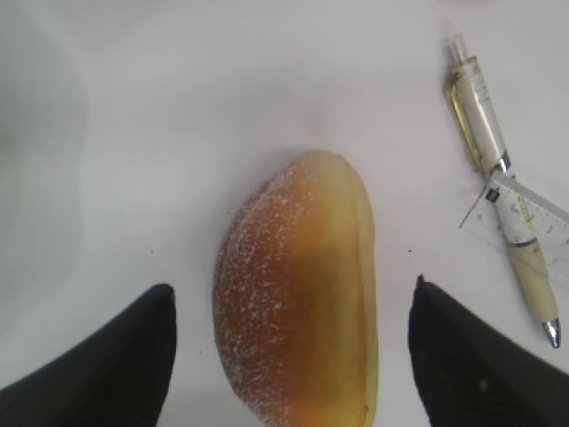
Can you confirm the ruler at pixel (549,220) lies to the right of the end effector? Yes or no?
yes

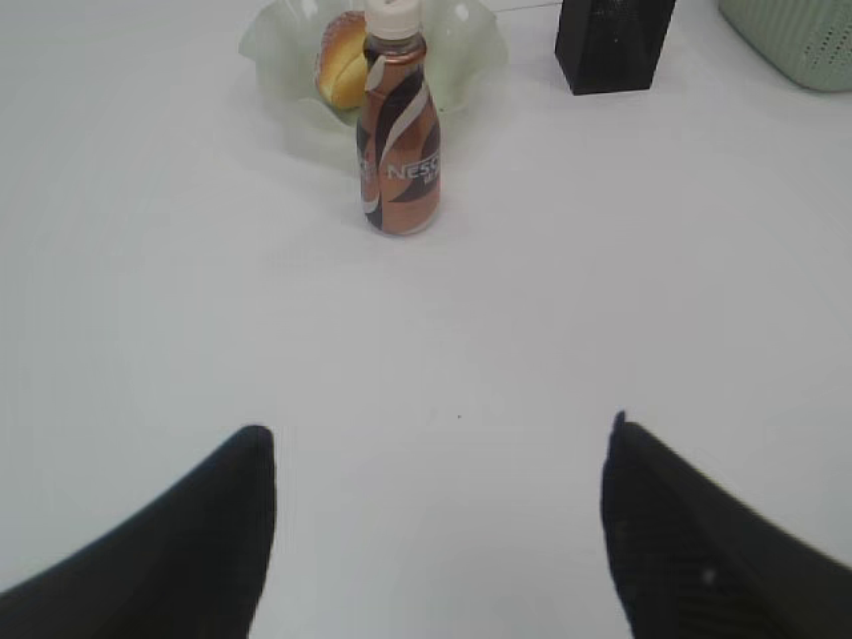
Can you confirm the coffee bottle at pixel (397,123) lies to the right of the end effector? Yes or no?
no

